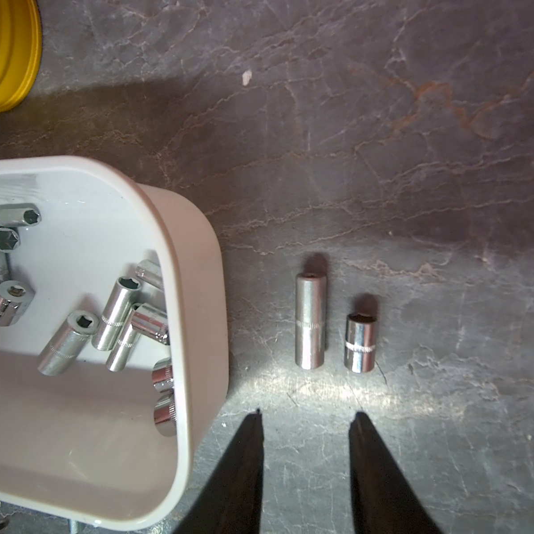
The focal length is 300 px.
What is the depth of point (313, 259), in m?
0.172
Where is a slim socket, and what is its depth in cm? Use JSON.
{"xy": [311, 282], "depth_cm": 15.9}
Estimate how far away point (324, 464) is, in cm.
18.9
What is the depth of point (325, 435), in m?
0.186
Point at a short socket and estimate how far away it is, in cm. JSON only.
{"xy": [65, 345], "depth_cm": 20.1}
